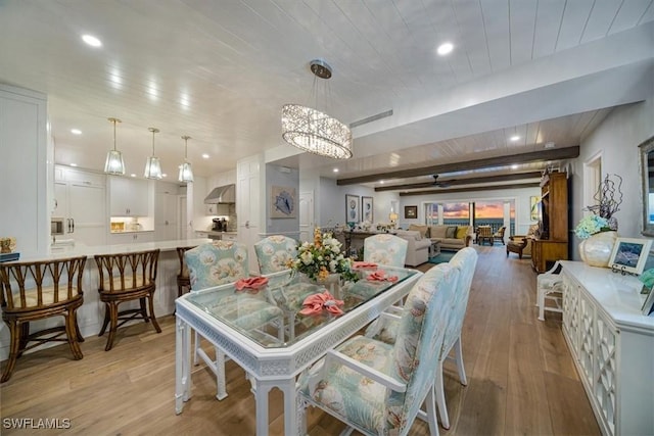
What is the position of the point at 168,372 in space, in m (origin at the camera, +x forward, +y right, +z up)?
(1.93, -1.30, -1.27)

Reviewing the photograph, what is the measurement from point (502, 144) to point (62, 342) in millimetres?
6493

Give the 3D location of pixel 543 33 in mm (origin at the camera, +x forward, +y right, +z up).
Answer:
(1606, 1474, 1262)

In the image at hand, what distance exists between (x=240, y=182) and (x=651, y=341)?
543 centimetres

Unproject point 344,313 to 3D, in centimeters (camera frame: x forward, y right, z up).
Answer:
(133, 10, -54)

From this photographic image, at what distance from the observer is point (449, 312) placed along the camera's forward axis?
1.08m

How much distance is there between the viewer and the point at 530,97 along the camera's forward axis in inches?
78.3

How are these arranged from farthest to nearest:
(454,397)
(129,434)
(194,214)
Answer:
(194,214) → (454,397) → (129,434)

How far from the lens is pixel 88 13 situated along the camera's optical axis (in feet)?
4.75

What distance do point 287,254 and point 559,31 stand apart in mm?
2850

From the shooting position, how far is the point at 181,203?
25.6 ft

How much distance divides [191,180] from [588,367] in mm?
4710

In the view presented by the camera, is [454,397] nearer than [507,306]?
Yes

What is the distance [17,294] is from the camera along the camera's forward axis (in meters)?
2.03

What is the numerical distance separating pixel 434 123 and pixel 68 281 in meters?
3.76

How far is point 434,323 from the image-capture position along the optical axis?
2.89ft

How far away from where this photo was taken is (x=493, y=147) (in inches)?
170

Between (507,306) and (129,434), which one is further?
(507,306)

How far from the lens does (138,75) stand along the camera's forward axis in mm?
2059

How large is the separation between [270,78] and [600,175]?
14.5ft

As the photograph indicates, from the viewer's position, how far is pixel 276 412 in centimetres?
154

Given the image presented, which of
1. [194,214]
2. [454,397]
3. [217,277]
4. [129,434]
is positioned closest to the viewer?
[129,434]
